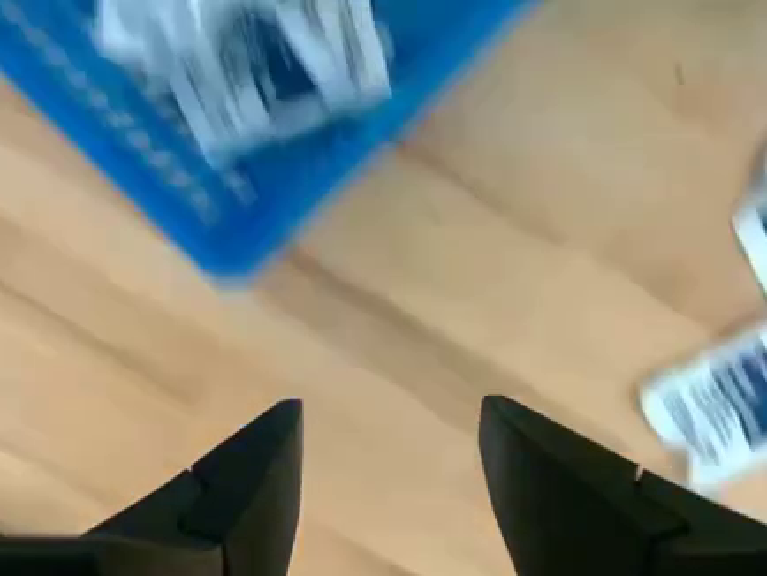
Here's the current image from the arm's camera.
<question>Hooking the blue tray near (228, 212) and towing it leftward across the picture would take it which way, away from the centre or toward the centre?
[A] toward the centre
[B] away from the centre</question>
<answer>B</answer>
<question>With the gripper at the image centre, which of its sides is less likely to bump the thin white packet near (734, 412), left or right?
[A] right
[B] left</question>
<answer>B</answer>
